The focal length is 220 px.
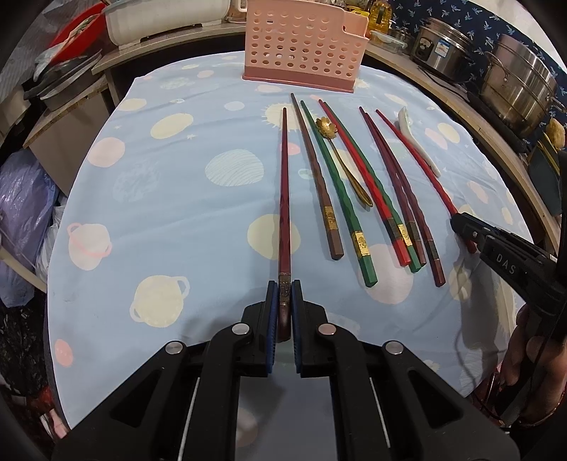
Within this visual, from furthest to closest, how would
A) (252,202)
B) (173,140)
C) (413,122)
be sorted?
(413,122) → (173,140) → (252,202)

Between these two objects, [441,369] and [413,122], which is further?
[413,122]

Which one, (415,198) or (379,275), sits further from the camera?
(415,198)

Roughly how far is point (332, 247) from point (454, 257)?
124 mm

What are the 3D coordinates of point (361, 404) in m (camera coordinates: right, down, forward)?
(0.020, 0.044, 0.040)

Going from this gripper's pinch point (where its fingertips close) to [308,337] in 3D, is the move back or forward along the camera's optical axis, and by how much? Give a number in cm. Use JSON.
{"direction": "back", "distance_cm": 5.7}

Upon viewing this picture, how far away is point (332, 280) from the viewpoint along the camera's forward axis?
13.5cm

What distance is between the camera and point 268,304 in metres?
0.093

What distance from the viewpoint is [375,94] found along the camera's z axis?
316mm

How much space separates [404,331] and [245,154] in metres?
0.190

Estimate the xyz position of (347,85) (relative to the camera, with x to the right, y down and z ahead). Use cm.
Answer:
(10.4, -23.6, 28.9)

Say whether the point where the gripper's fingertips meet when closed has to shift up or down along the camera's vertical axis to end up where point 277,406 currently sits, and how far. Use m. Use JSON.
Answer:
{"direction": "down", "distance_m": 0.062}

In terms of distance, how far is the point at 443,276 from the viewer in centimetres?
13.9

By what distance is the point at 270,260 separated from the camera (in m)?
0.137

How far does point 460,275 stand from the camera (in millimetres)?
144

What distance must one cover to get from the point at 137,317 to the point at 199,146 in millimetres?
157

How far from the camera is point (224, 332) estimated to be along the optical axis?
7.1cm

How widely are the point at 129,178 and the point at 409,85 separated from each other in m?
0.653

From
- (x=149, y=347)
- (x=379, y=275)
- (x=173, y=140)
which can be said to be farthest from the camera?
(x=173, y=140)

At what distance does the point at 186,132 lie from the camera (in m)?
0.197

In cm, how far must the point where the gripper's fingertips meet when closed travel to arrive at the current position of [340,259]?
4.3

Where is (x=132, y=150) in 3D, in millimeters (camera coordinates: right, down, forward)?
(-159, -84, 178)

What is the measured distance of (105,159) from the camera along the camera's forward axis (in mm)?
163

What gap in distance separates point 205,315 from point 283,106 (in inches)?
9.61

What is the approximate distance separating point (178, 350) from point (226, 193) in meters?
0.123

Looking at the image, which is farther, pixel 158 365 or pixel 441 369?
pixel 441 369

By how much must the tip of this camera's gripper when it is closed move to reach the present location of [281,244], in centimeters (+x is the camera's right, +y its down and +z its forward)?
(-0.1, -2.6, 1.2)
